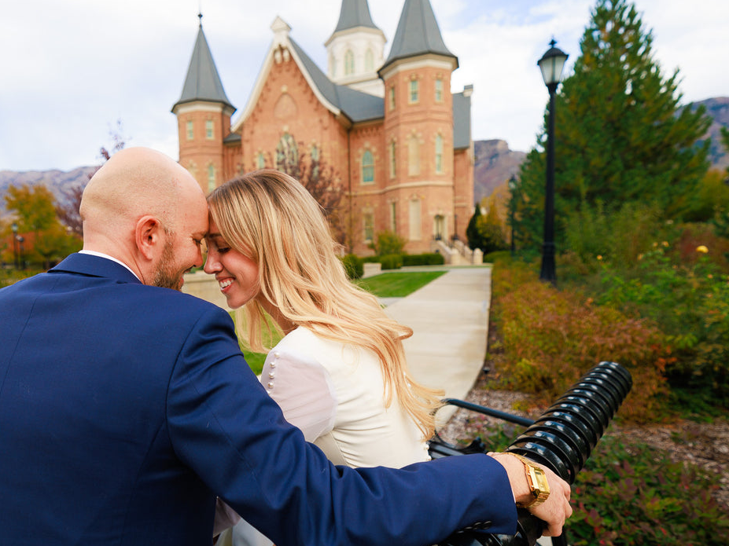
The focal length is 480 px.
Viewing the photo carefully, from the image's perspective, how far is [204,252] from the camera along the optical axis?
6.18 ft

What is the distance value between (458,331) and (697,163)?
52.0ft

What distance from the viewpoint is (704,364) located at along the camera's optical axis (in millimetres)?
5309

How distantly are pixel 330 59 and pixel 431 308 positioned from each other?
150 ft

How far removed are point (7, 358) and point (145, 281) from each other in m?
0.45

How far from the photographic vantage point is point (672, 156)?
63.8 feet

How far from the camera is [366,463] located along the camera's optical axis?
5.21ft

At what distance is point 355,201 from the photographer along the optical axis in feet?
120

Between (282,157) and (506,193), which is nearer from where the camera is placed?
(282,157)

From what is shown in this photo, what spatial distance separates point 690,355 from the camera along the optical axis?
5.61 m

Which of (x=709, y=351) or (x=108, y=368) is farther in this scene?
(x=709, y=351)

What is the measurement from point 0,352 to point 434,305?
10.9 metres

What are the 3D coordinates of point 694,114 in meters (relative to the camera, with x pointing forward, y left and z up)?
(19.90, -11.58, 5.66)

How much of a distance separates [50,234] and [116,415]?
120 feet

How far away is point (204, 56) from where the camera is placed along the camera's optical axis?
37059 millimetres

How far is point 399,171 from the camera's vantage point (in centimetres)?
3429

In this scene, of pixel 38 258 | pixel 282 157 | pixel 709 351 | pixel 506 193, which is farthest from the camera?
pixel 506 193

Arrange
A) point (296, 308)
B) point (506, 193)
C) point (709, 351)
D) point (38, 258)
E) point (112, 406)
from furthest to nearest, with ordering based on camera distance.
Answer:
1. point (506, 193)
2. point (38, 258)
3. point (709, 351)
4. point (296, 308)
5. point (112, 406)

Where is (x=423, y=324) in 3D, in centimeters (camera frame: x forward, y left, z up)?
(935, -103, -99)

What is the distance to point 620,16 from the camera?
18839 mm

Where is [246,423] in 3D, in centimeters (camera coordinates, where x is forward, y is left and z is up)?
(91, 24, -30)

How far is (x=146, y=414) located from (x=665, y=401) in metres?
5.54

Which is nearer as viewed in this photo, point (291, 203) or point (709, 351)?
point (291, 203)
